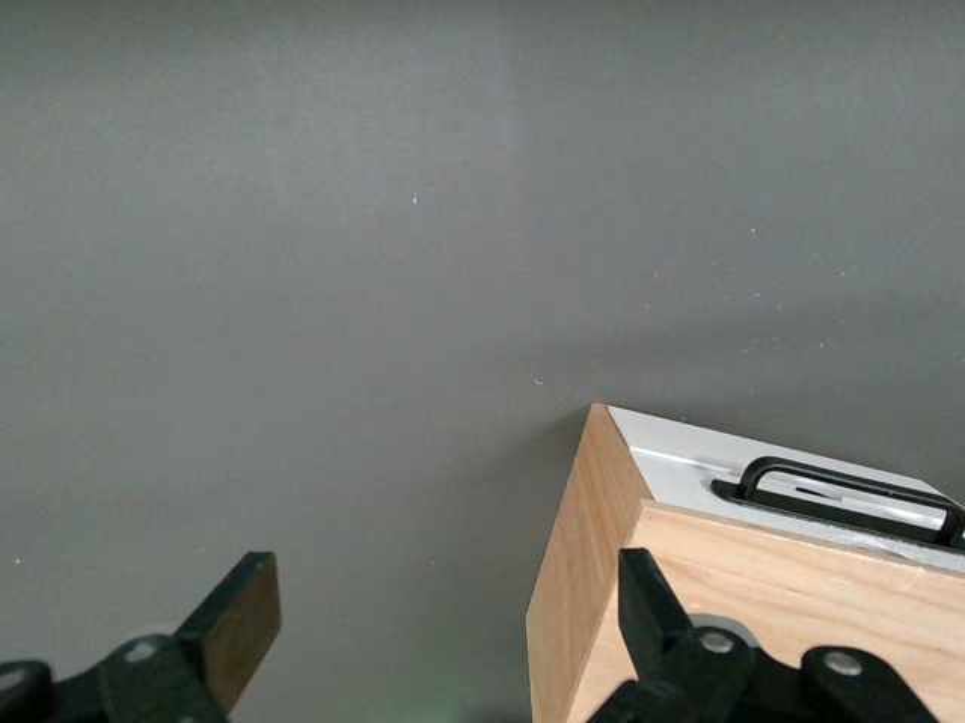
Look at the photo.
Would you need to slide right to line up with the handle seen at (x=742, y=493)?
Yes.

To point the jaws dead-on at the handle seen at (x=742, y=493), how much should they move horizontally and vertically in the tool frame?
Right by 190 mm / down by 48 mm.

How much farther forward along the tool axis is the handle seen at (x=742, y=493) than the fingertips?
Around 244 mm.

